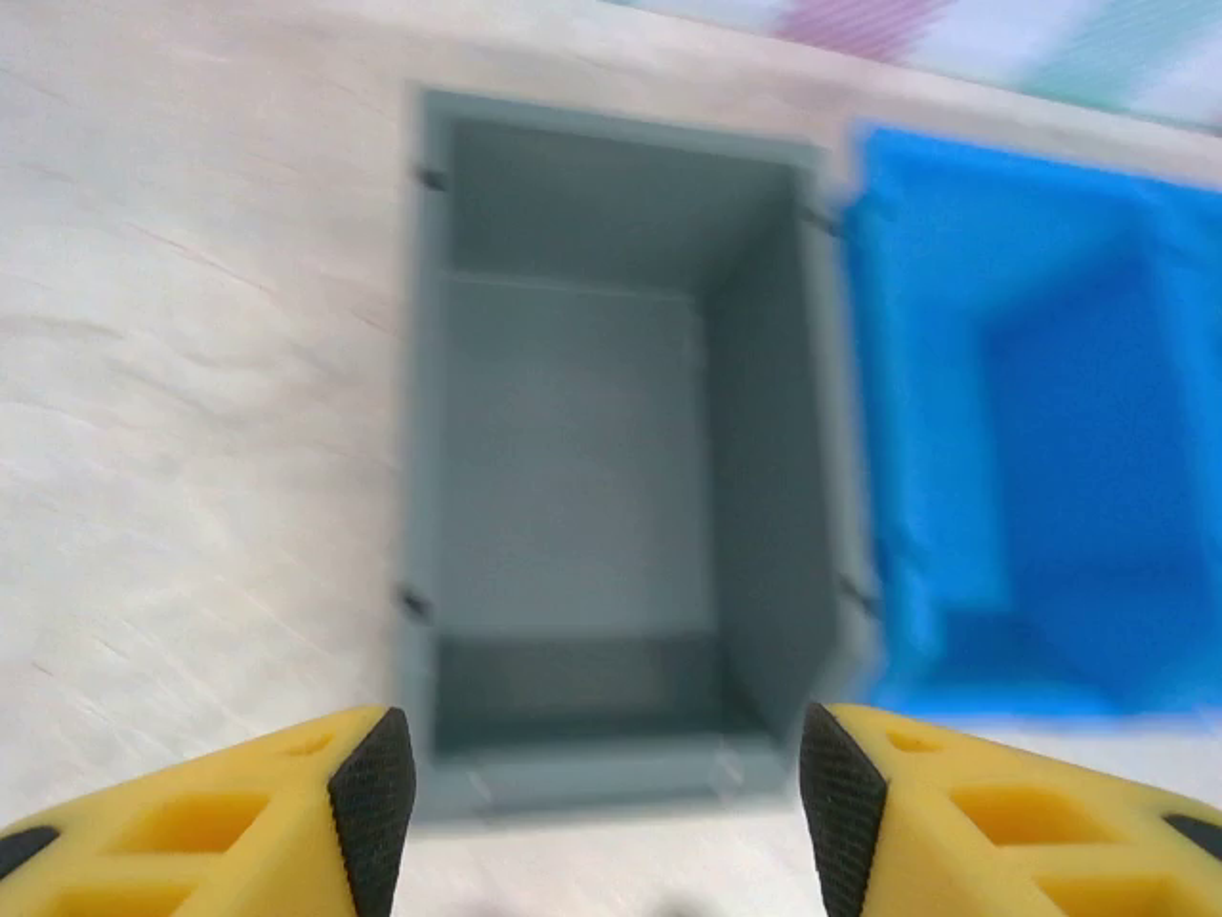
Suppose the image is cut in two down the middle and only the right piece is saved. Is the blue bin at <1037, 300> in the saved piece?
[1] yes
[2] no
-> 1
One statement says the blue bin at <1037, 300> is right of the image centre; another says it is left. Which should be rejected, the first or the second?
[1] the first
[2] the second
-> 2
